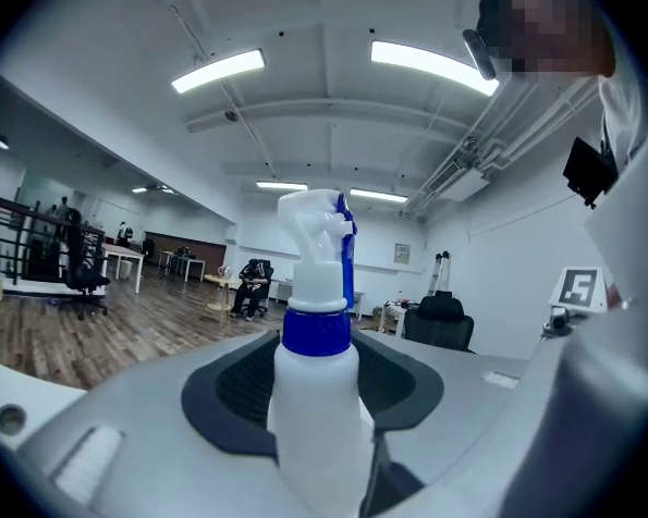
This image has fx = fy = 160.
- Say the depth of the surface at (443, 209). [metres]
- Approximately 3.410 m.
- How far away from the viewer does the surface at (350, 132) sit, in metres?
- Approximately 2.309 m.
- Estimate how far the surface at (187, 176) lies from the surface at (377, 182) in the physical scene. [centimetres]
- Approximately 409.1 cm.
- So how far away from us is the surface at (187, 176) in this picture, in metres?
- Approximately 2.552 m.
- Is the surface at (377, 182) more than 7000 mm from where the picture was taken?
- No.
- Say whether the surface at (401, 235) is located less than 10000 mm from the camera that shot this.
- Yes.
